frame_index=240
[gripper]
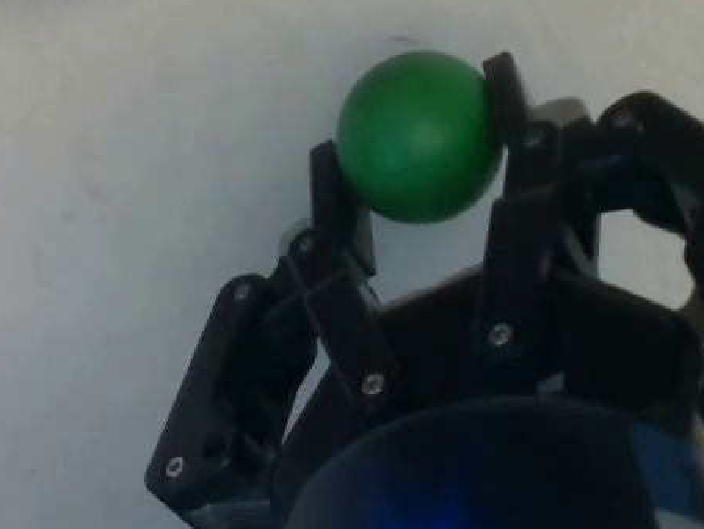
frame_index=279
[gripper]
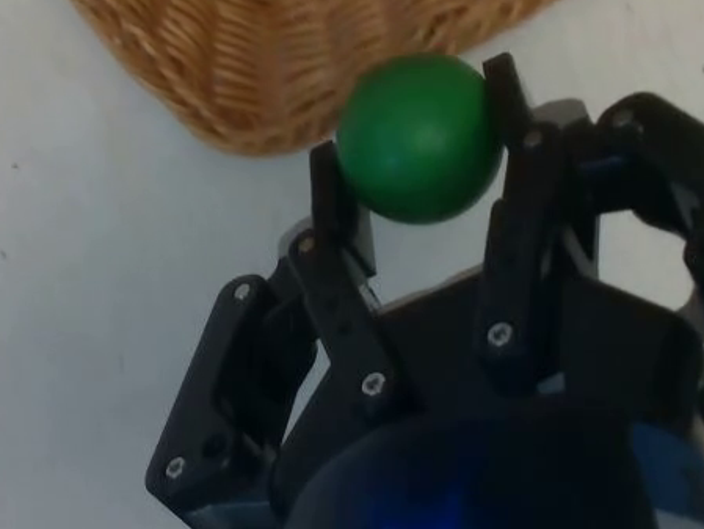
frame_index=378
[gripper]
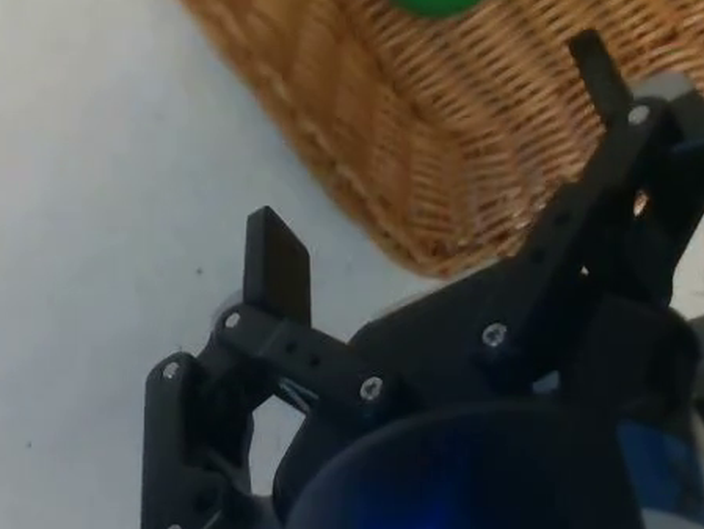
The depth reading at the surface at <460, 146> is 0.390 m.
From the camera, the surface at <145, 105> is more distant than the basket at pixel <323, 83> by 0.051 m.
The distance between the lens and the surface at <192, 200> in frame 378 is 0.419 m.
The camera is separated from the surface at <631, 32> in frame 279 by 0.395 m.
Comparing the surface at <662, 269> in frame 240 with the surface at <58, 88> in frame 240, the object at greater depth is the surface at <662, 269> in frame 240.
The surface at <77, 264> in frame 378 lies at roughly 0.440 m from the camera.
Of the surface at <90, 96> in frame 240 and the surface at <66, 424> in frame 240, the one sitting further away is the surface at <66, 424> in frame 240.
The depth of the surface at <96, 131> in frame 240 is 0.347 m.
